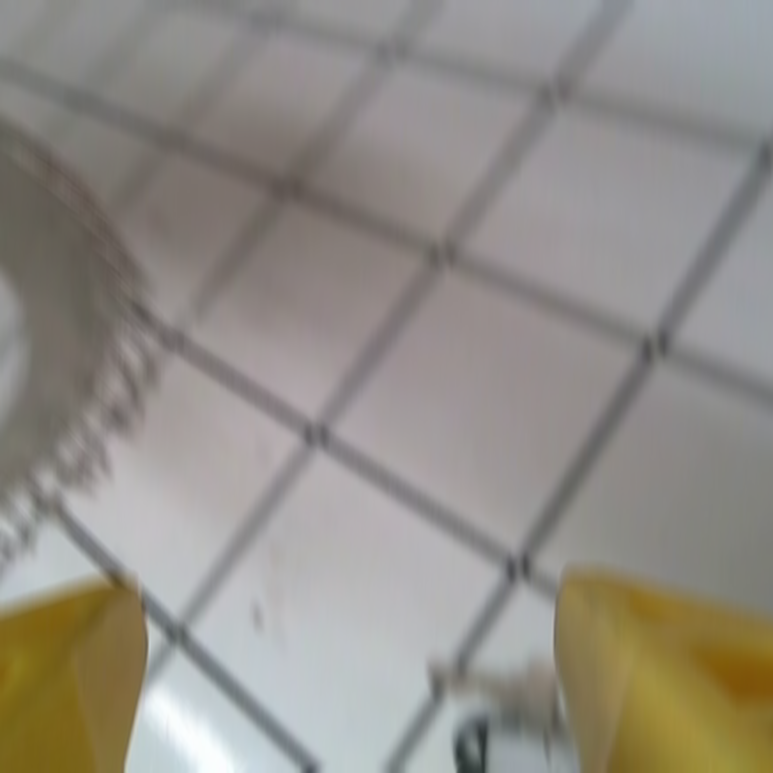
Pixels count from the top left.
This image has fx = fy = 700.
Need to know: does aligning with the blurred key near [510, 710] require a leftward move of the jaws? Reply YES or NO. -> NO.
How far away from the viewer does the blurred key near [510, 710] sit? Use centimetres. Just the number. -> 23.3
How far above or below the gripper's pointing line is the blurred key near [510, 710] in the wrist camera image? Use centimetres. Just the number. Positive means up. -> -13.8
